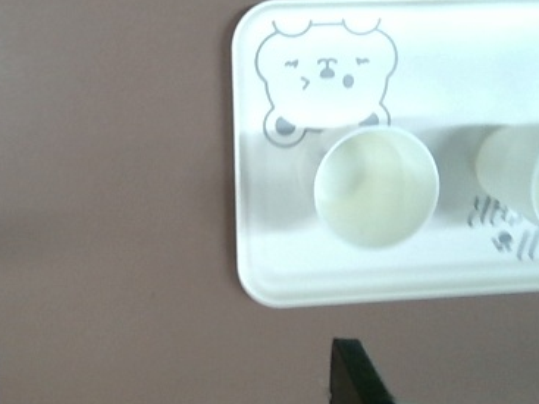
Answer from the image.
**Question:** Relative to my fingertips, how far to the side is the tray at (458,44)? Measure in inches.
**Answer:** Estimate: 7.8 in to the right.

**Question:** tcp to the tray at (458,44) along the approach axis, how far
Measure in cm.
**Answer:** The tray at (458,44) is 25.9 cm ahead.

